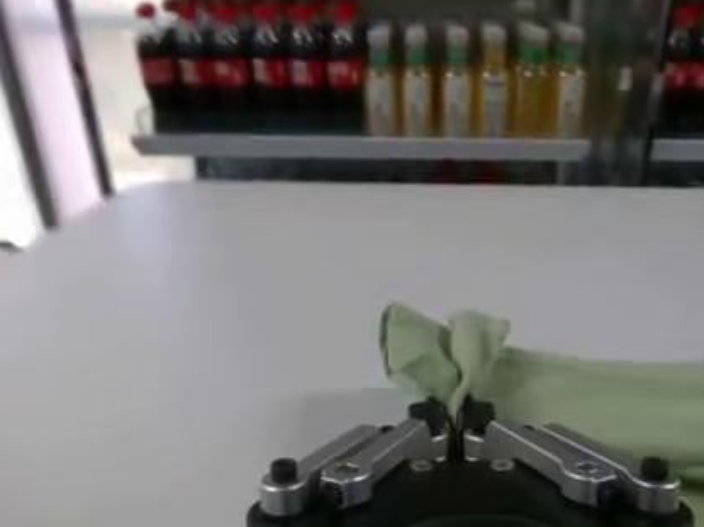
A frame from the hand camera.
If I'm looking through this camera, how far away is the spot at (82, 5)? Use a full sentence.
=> Looking through the camera, the spot at (82, 5) is about 169.4 cm away.
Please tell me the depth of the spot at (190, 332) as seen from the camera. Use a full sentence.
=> In this image, the depth of the spot at (190, 332) is roughly 34.7 cm.
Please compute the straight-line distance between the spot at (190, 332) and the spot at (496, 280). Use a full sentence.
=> The distance from the spot at (190, 332) to the spot at (496, 280) is 20.5 cm.
